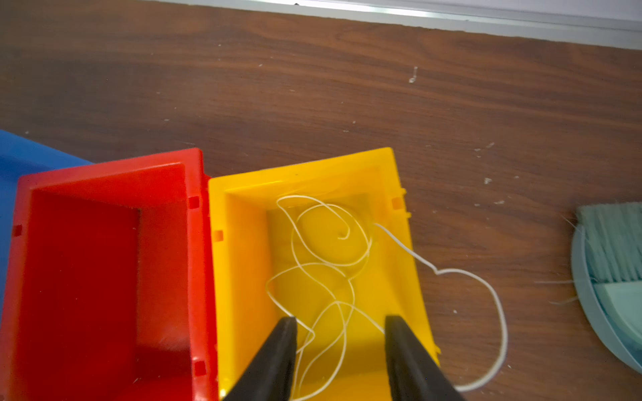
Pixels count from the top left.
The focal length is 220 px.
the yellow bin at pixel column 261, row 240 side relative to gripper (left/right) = left
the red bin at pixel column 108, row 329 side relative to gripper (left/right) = left
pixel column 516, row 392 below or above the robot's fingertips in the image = below
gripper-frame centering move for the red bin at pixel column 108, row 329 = 17.9 centimeters left / 7.7 centimeters down
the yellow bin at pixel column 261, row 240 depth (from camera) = 19.3 centimeters
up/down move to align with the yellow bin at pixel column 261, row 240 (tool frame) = 2.6 centimeters down
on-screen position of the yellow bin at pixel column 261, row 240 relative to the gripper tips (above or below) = above
